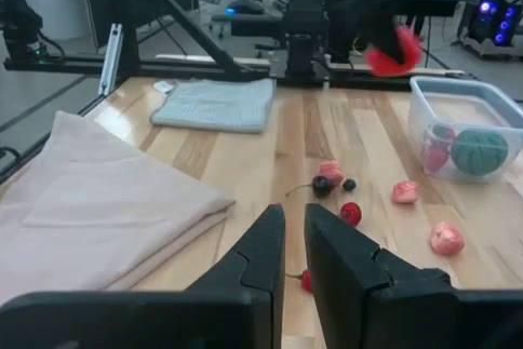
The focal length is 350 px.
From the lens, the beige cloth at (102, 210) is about 36 cm away.
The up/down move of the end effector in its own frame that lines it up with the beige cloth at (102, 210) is 12 cm down.
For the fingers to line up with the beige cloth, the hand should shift 18 cm to the left.
